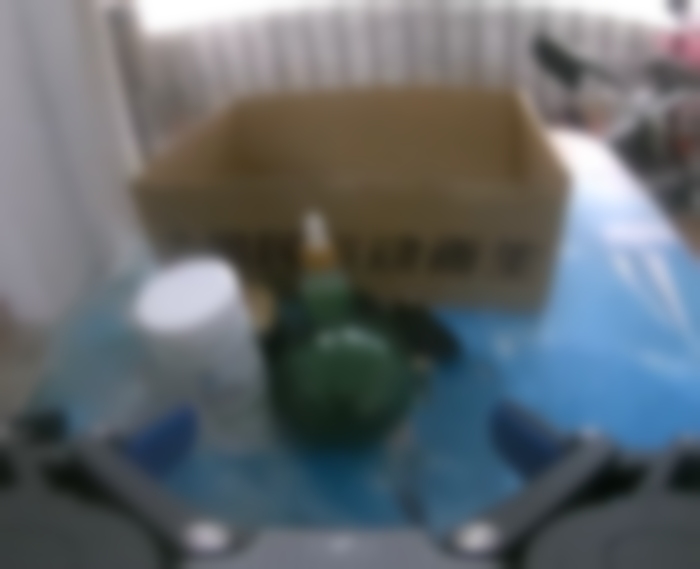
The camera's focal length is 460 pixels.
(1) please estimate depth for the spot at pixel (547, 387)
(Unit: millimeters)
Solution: approx. 293 mm
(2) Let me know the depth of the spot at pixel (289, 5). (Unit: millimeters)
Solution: approx. 1881 mm
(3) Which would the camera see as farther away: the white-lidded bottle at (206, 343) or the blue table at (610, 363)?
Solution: the blue table
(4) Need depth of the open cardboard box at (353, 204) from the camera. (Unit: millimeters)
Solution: approx. 304 mm
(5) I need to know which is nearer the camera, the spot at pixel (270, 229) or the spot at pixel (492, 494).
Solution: the spot at pixel (492, 494)
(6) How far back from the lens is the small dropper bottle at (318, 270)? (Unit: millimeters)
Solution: approx. 298 mm
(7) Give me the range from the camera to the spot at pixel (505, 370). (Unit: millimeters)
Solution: approx. 304 mm
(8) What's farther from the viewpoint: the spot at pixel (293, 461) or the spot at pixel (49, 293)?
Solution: the spot at pixel (49, 293)
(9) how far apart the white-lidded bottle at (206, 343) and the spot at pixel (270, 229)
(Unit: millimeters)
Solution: approx. 136 mm
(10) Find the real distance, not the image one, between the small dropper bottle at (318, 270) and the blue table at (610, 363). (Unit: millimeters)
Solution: approx. 229 mm
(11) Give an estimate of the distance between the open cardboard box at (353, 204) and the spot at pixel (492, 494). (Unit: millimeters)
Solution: approx. 204 mm
